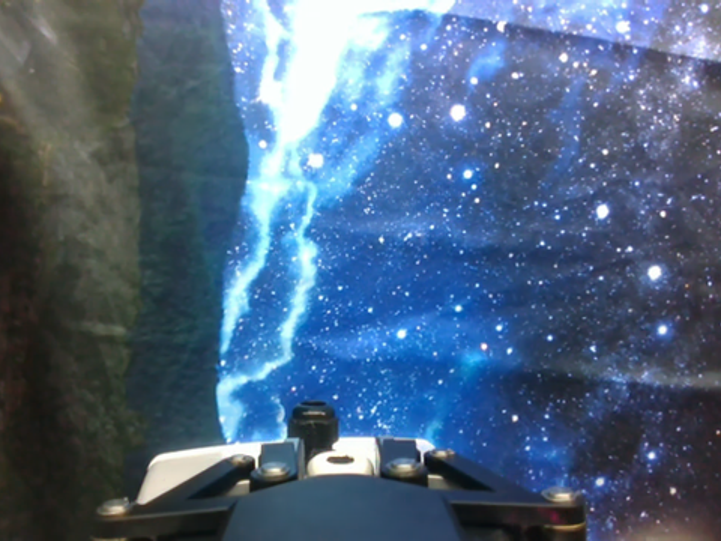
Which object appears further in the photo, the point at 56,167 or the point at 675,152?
the point at 675,152

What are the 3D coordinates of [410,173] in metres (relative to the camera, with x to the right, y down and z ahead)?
(0.031, -0.056, 0.436)

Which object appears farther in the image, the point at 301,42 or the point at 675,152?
the point at 675,152

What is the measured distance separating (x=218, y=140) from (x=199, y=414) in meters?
0.153

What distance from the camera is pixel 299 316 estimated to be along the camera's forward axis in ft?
1.425

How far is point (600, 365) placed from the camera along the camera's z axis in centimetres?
45.8

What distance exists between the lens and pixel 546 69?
43.8 centimetres

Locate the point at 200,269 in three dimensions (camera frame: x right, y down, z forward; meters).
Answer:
(-0.087, -0.001, 0.424)

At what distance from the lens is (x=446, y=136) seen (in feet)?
1.430

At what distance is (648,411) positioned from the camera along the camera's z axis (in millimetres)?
465

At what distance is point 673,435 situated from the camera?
46.9 centimetres

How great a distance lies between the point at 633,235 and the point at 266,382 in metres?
0.232

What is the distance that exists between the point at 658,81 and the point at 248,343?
0.282m

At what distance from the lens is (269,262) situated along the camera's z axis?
43.1 cm

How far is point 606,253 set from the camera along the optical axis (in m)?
0.452

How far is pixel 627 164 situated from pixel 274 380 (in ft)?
0.791

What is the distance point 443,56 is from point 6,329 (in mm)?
280

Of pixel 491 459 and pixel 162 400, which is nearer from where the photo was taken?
pixel 162 400

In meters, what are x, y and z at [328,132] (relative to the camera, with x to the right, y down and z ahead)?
(-0.016, -0.078, 0.429)

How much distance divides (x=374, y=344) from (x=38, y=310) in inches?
7.26

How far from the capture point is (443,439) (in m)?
0.450
